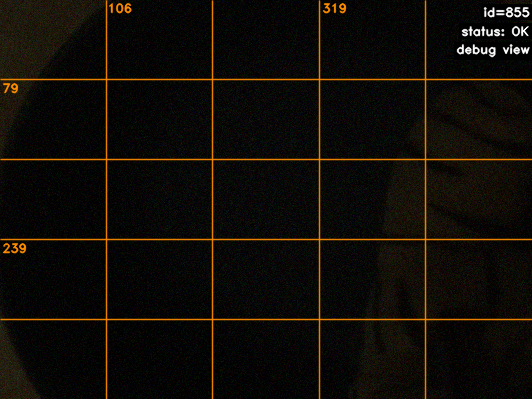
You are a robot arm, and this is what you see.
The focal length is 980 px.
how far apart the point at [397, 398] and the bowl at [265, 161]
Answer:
about 182 mm
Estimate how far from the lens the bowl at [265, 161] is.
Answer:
about 317 mm
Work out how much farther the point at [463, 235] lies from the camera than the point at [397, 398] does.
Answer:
about 31 mm
